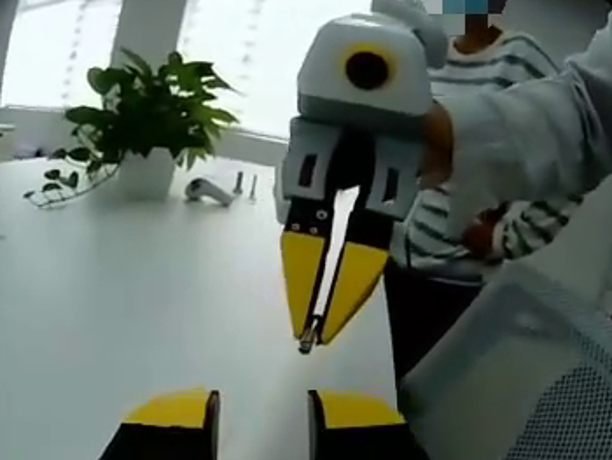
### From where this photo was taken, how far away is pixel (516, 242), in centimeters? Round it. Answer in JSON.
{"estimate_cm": 63}

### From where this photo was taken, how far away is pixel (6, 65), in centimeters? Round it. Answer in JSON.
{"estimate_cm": 281}

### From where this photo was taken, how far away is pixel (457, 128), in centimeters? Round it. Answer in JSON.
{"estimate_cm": 26}

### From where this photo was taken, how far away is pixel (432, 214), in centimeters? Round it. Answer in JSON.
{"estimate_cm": 73}

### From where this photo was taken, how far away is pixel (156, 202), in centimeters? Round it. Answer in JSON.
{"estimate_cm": 82}

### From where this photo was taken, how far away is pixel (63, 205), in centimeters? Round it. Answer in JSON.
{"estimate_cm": 64}

